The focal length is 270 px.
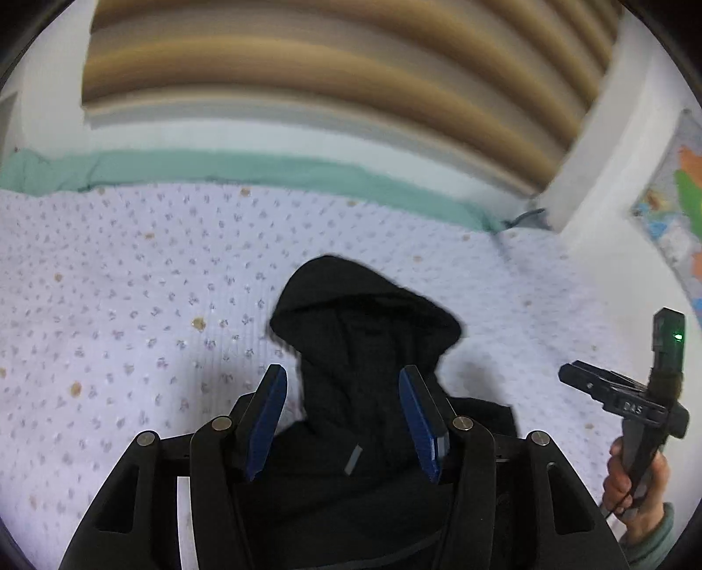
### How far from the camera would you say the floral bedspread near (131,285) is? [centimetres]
32.3 cm

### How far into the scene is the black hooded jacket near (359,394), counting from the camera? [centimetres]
32.8 cm

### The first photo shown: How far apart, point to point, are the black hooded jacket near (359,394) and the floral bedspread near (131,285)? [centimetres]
37.3 cm

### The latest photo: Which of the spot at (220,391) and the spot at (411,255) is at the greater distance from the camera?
the spot at (411,255)

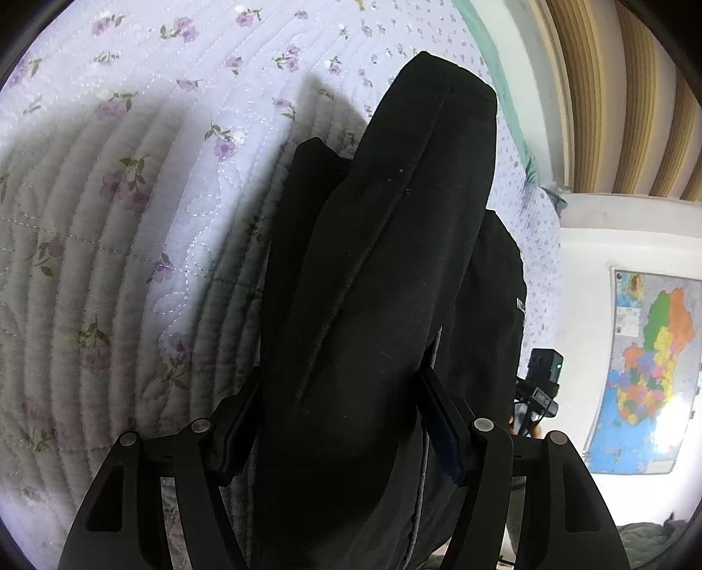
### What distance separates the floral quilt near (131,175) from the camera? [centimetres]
7.8 cm

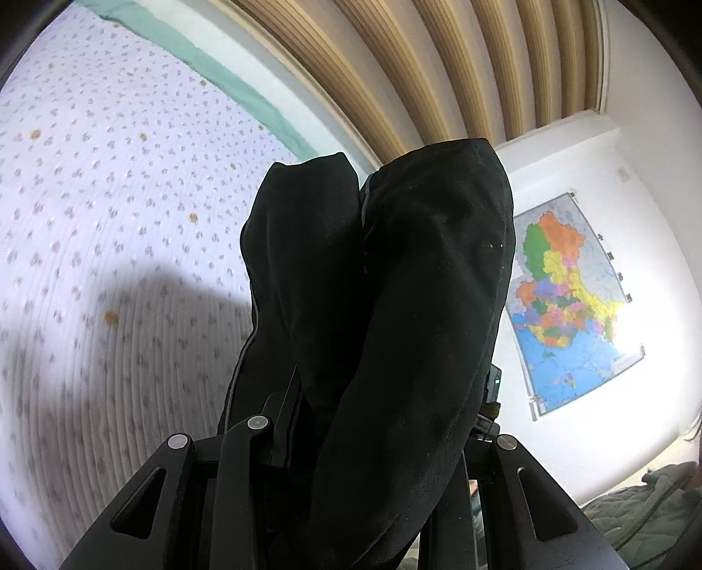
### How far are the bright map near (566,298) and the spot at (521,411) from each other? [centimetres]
57.1 cm

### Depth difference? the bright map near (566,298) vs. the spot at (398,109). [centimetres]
16.0 cm

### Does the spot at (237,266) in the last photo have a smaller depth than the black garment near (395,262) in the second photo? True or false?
false

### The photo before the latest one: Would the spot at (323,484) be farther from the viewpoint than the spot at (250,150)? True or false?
false

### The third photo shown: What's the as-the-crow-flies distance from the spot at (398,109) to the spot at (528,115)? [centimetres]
76.3 cm

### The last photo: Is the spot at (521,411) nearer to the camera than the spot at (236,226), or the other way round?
the spot at (236,226)

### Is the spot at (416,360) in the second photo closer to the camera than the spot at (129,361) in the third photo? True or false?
true

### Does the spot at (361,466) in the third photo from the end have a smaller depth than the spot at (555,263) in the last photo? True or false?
true

